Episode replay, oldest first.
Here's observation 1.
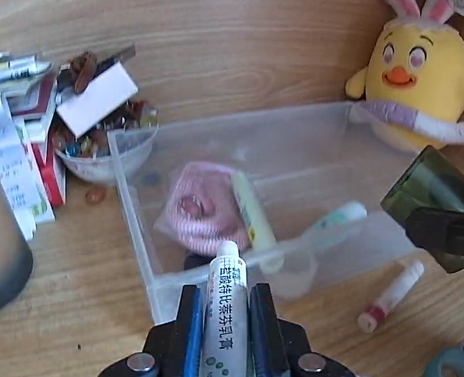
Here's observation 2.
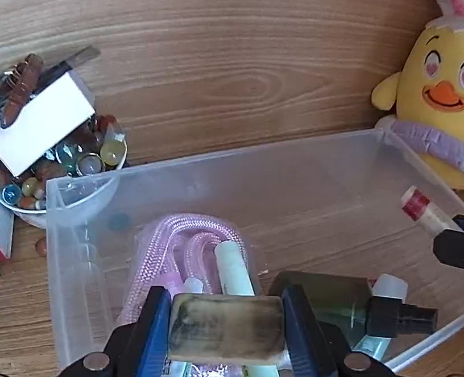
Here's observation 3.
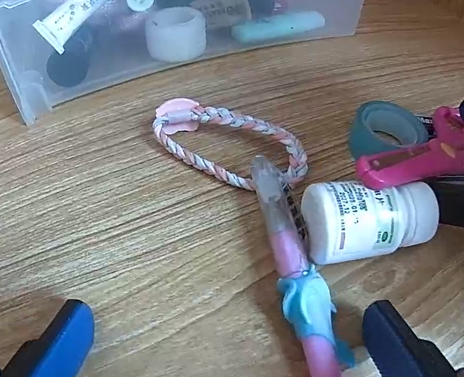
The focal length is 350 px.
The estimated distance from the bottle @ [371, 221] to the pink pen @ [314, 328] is 0.039 m.
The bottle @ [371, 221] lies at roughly 0.109 m from the camera.
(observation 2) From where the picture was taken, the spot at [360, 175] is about 0.288 m away.
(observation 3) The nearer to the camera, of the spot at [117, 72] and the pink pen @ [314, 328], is the pink pen @ [314, 328].
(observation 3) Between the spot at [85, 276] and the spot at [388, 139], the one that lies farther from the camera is the spot at [388, 139].
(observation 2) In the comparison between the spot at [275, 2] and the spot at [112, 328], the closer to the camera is the spot at [112, 328].
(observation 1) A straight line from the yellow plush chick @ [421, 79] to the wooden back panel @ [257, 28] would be 0.201 m long.
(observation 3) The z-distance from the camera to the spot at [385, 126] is 0.167 m.
